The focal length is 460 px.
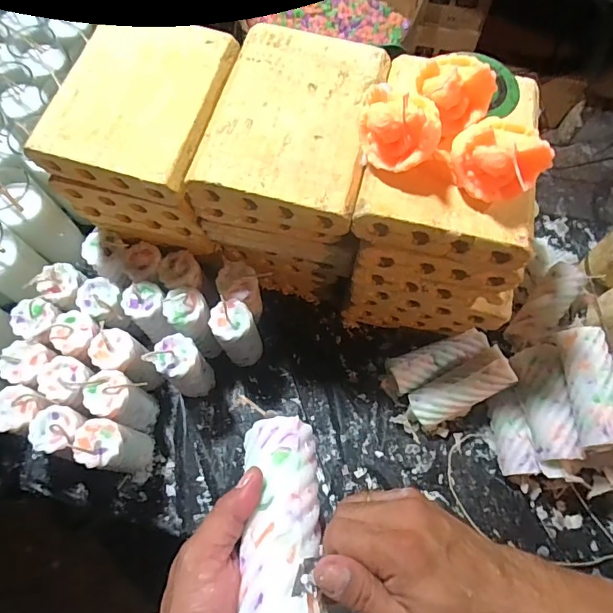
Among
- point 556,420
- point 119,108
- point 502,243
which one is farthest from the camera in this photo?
point 556,420

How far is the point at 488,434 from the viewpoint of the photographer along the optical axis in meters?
0.621

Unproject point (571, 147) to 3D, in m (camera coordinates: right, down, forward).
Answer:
(0.987, -0.594, 1.697)

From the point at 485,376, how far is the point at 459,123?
0.310 m

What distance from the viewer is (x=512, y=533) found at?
580 millimetres

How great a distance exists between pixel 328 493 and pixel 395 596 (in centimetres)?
34.3

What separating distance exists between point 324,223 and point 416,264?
4.08 inches

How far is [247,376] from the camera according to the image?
663mm

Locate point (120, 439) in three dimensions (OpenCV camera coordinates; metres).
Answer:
(-0.207, 0.148, 0.507)

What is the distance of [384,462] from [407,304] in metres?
0.220

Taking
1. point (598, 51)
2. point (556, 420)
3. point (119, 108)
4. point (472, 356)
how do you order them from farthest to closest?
1. point (598, 51)
2. point (472, 356)
3. point (556, 420)
4. point (119, 108)

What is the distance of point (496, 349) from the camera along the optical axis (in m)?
0.594

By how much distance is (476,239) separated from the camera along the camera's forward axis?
40.4 cm

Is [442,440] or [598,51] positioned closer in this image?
[442,440]

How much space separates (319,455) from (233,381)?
0.531 feet

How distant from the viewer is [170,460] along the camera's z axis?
2.015 ft

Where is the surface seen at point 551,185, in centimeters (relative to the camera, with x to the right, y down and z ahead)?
(87.7, -43.4, 163.3)

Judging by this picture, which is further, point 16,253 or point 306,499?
point 16,253

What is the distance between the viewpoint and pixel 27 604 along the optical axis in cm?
120.7

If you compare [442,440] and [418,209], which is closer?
[418,209]

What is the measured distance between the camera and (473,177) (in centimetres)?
39.4

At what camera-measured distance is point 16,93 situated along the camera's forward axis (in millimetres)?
682

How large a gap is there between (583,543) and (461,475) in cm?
16.4
